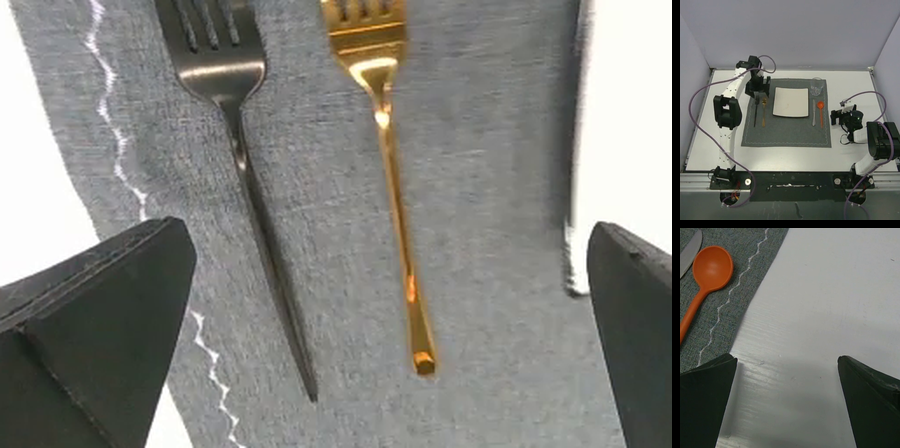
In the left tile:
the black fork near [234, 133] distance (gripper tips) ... 8.6 centimeters.
